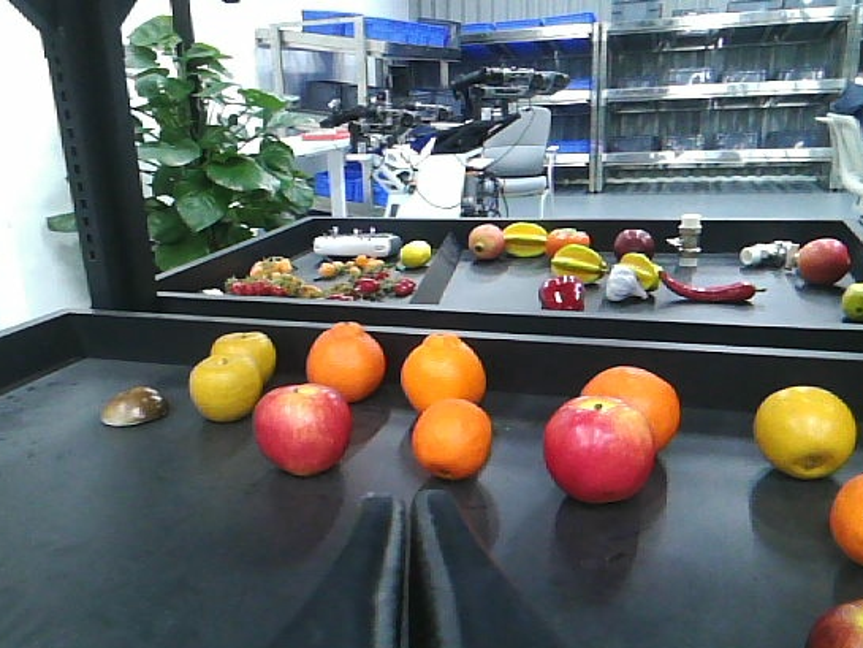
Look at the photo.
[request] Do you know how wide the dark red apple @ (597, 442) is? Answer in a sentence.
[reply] It's about 9.3 cm across.
